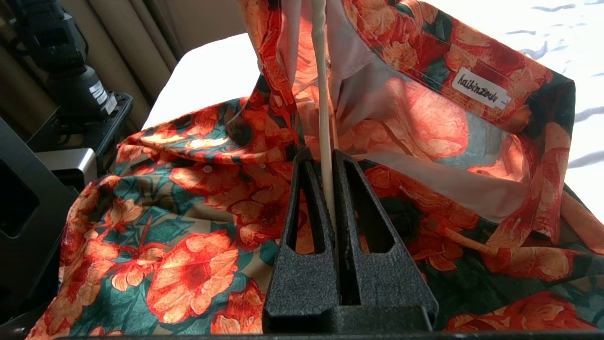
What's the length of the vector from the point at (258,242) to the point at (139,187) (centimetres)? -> About 19.8cm
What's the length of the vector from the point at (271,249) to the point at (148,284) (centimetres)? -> About 13.6cm
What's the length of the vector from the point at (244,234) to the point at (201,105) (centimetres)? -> About 33.1cm
